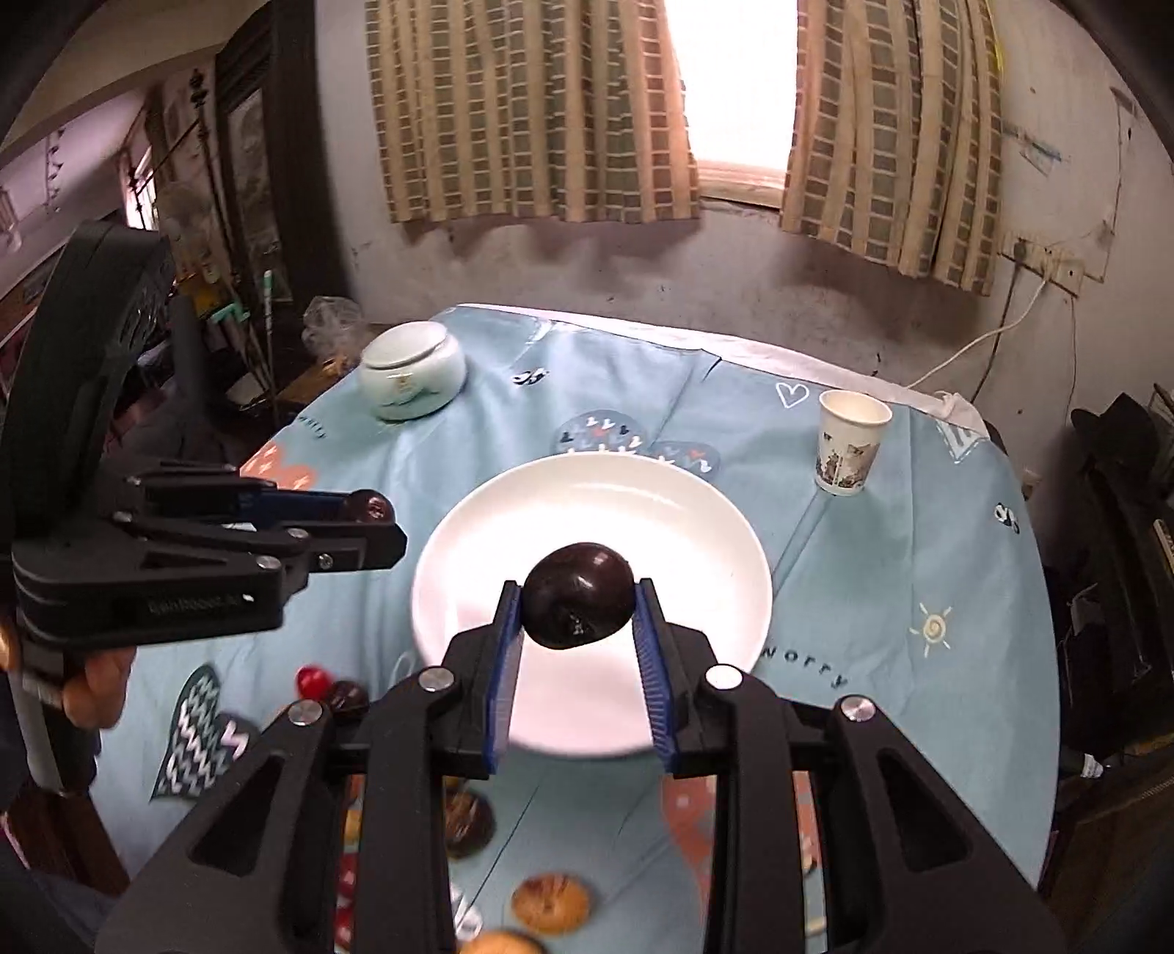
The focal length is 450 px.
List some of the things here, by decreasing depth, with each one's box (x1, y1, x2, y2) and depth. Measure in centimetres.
- clear plastic bag: [302, 296, 374, 374]; 104.5 cm
- white ceramic jar: [357, 321, 467, 421]; 46.8 cm
- white plate: [412, 452, 772, 756]; 32.9 cm
- white paper cup: [815, 390, 892, 496]; 32.9 cm
- red cherry: [296, 665, 335, 702]; 25.7 cm
- brown cookie: [444, 790, 495, 859]; 19.7 cm

